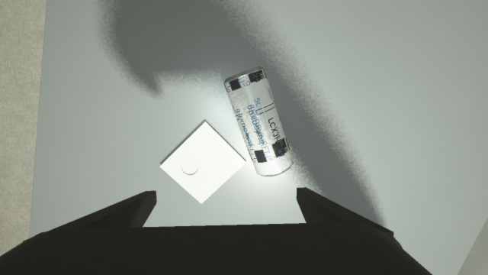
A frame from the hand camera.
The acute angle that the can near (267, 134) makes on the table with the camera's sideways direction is 70 deg.
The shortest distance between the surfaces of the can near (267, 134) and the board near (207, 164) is 1.3 cm.
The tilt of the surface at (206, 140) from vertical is 90 deg.
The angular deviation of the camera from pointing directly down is 13 deg.
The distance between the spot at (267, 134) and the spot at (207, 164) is 10.4 cm.
